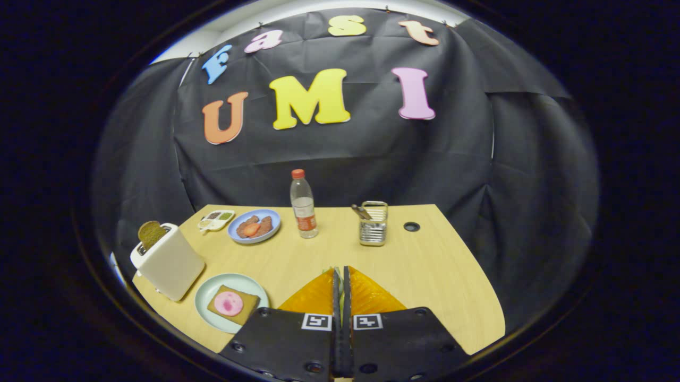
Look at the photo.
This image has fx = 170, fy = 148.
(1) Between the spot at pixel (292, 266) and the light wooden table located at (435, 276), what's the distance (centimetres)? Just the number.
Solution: 35.9
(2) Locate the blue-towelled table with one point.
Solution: not in frame
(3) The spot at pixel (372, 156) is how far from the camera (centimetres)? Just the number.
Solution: 74.8
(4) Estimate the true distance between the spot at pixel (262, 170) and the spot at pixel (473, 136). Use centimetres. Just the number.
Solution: 107.2
